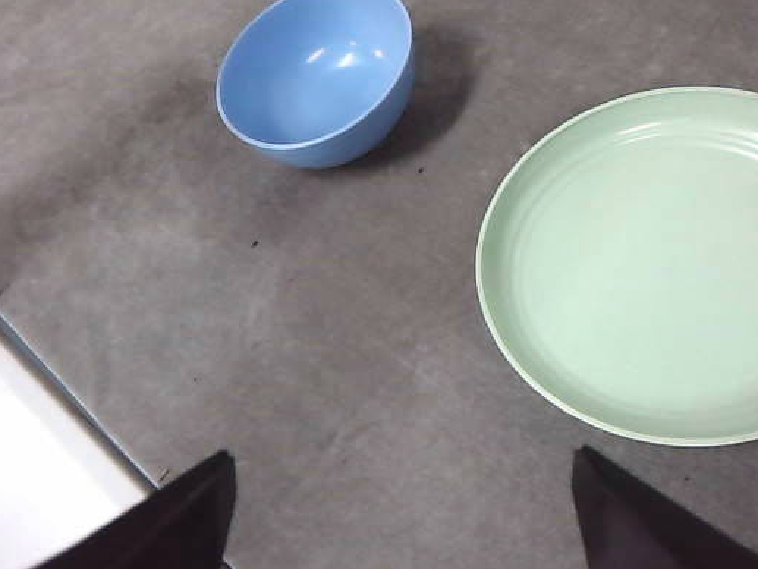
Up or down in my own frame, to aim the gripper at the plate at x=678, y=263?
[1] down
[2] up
[1] down
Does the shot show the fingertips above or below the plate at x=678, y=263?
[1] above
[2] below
[2] below
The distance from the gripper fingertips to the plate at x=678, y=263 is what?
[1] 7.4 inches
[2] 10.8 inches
[2] 10.8 inches
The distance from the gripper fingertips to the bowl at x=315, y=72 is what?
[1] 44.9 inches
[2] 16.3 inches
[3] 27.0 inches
[2] 16.3 inches
